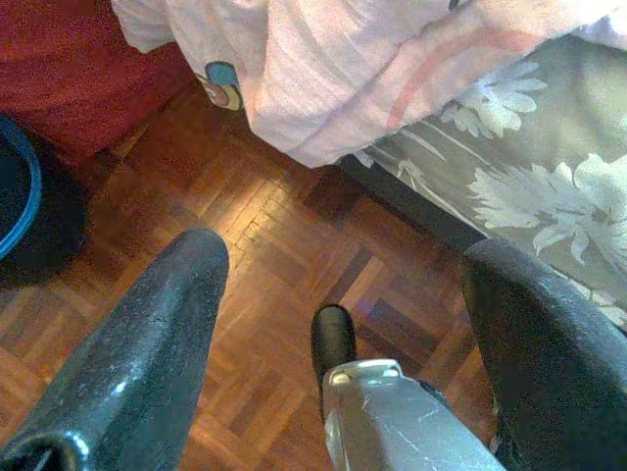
1. what is distance between the surface at (160, 379) and the surface at (125, 222)
In metres, please. Round it. Digits only.
0.68
2. The surface at (160, 379) — depth in metres? Round it. Digits only.
0.06
3. Where along the depth axis is the surface at (125, 222), counting from the camera in metres? Round it. Digits only.
0.67
4. Work out how far the surface at (24, 327) is from the camera's viewpoint. In metres, please. Round it. Digits only.
0.66
5. The surface at (158, 396) or the surface at (263, 178): which one is nearer the camera?
surface at (158, 396)
6. The surface at (298, 327) — depth in metres? Round it. Digits only.
0.66
7. Could you estimate how far the surface at (449, 163) is from the camera in metres? Round it. Digits only.
0.39
